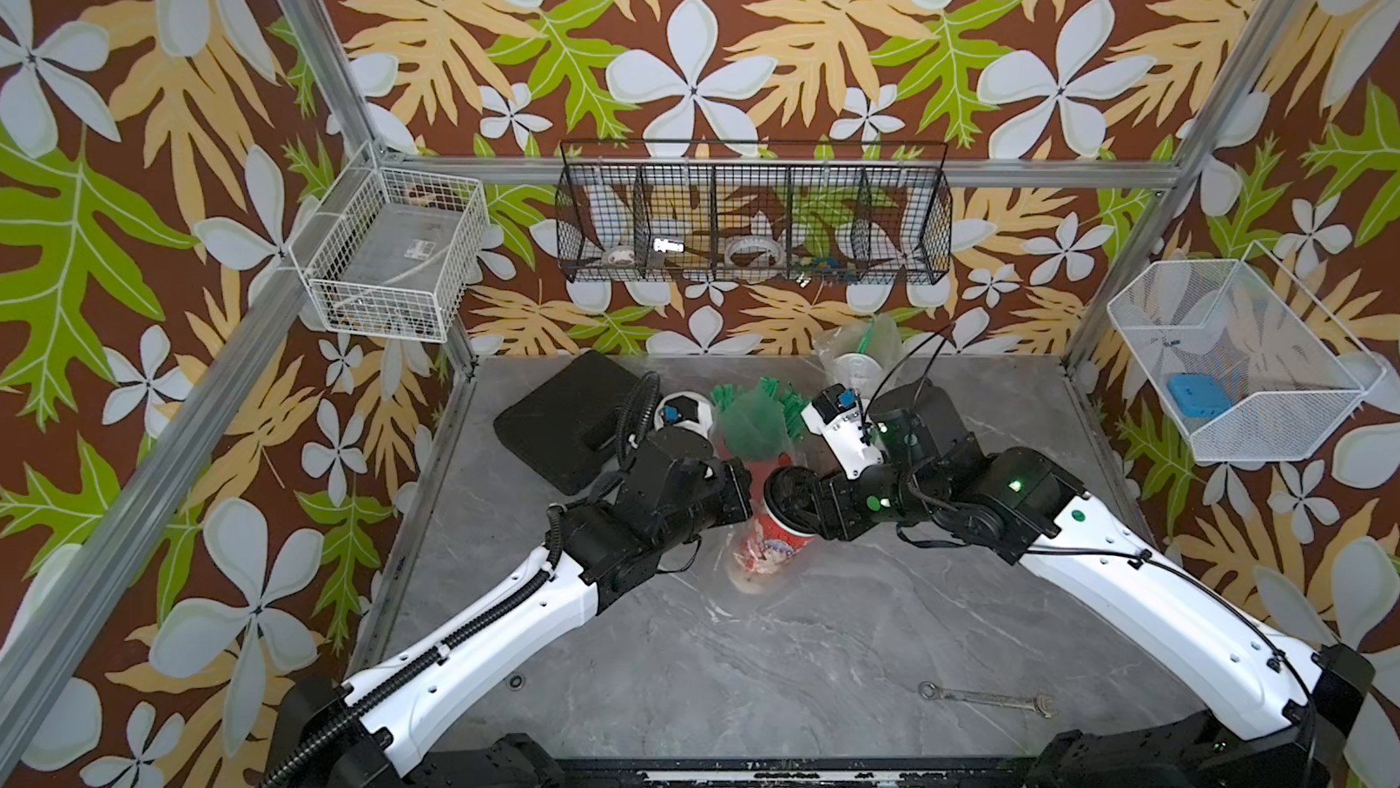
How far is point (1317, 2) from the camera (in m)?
0.756
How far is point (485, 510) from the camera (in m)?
1.020
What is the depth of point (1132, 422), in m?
1.097
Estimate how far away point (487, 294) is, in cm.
115.4
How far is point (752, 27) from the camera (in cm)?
80.3
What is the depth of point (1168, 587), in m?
0.445
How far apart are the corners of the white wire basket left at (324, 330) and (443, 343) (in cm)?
14.7
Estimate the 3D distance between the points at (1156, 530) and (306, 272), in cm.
128.7
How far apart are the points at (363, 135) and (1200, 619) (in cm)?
109.7
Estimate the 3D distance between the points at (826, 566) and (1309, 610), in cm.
57.6
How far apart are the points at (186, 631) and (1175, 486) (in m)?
1.270
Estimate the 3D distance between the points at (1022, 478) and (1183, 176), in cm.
74.6
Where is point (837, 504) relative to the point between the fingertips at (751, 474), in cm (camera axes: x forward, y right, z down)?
-16.0, 7.9, 1.6
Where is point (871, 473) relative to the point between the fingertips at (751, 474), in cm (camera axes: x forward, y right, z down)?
-15.6, 11.3, -1.3
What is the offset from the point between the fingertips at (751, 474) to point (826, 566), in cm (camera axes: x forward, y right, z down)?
18.7, 11.7, 15.4
